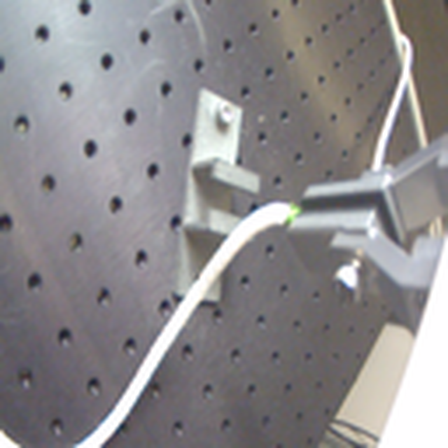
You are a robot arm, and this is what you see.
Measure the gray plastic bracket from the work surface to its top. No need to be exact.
3 cm.
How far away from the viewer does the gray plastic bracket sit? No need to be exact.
18 cm.
